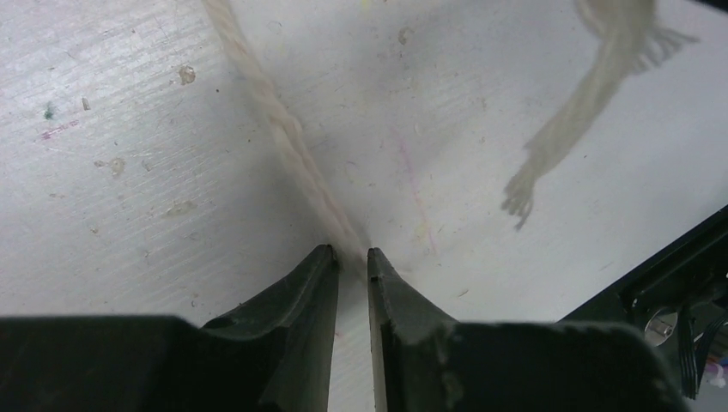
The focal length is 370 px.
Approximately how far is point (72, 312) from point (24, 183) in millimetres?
46

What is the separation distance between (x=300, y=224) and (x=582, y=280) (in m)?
0.17

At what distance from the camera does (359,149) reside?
14.5 cm

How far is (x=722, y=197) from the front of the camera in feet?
0.77

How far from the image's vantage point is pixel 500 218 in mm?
178

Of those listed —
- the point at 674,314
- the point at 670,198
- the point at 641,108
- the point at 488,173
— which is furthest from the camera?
the point at 674,314

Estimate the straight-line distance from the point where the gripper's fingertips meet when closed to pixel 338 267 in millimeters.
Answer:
10

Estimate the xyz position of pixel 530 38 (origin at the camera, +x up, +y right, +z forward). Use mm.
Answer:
(73, 71, 156)

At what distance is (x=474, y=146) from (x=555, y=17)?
0.211 feet

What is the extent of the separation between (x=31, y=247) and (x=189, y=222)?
4.7 centimetres

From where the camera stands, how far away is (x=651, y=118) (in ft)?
0.63

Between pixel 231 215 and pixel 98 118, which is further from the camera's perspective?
pixel 231 215

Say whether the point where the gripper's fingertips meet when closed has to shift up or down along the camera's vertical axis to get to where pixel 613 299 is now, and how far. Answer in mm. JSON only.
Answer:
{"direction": "down", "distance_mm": 38}

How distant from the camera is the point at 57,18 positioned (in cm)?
10.4

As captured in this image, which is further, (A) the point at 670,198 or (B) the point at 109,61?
(A) the point at 670,198

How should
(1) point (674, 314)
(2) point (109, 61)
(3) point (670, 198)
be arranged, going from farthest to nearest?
1. (1) point (674, 314)
2. (3) point (670, 198)
3. (2) point (109, 61)

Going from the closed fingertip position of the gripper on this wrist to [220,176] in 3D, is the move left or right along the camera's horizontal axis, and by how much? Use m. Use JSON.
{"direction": "left", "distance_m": 0.045}

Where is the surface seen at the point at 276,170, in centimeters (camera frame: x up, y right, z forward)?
(1.5, -3.1, 13.7)

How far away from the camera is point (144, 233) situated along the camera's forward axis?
12.8 cm

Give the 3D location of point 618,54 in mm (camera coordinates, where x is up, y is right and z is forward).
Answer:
(74, 121, 174)

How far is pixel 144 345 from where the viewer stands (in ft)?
0.10

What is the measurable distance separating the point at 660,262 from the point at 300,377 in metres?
0.26

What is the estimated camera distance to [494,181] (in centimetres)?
17.1

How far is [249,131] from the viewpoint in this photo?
130 mm

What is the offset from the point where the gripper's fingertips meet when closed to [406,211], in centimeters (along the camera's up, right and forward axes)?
(1.6, 2.4, 1.0)

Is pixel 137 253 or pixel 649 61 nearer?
pixel 137 253

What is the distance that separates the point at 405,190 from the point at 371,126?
0.102 feet
